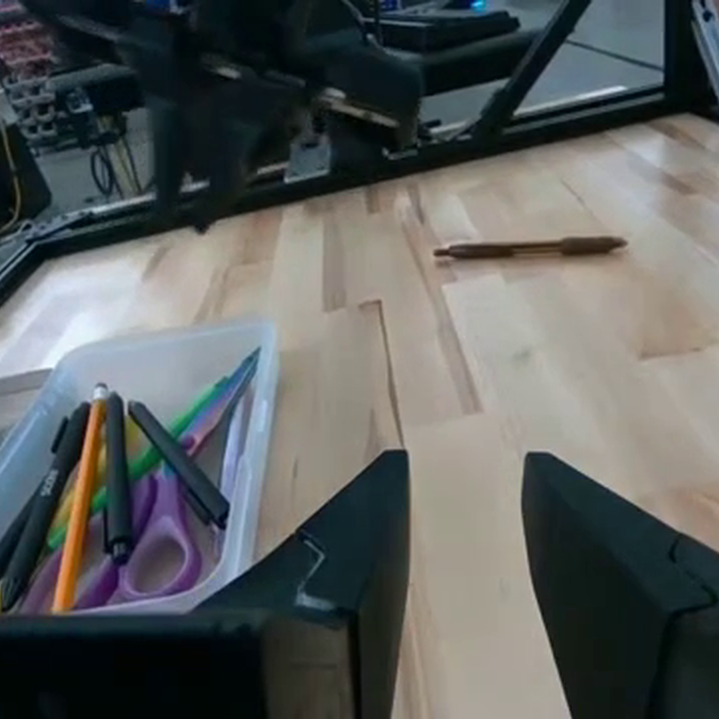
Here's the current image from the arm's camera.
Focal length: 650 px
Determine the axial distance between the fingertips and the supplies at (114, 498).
6.4 inches
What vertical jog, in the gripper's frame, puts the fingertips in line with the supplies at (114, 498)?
down by 4.1 inches
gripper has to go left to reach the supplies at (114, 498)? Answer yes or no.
yes
